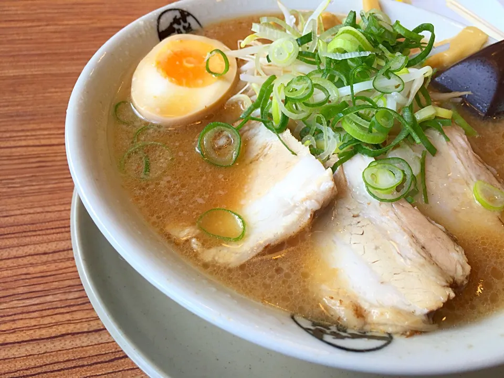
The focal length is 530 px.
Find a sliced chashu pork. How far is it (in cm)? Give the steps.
Pixel: (382, 260)
Opposite edges: (335, 175), (433, 326)
Apparent size = √((433 - 335)² + (326 - 175)²) = 180 px
True size ≈ 6.9 cm
Depth = focal length · true size / apparent size = 530 · 6.9 / 180 = 20.3 cm
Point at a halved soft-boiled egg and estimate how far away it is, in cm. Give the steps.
Pixel: (181, 80)
Opposite edges: (134, 105), (234, 58)
Apparent size = √((234 - 134)² + (105 - 58)²) = 110 px
True size ≈ 5.3 cm
Depth = focal length · true size / apparent size = 530 · 5.3 / 110 = 25.5 cm
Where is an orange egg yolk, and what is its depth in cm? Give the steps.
Pixel: (188, 63)
Opposite edges: (156, 58), (223, 69)
Apparent size = √((223 - 156)² + (69 - 58)²) = 68 px
True size ≈ 3.3 cm
Depth = focal length · true size / apparent size = 530 · 3.3 / 68 = 25.7 cm
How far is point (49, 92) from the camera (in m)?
0.303
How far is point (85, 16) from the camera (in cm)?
35.1
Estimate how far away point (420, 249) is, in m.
0.199
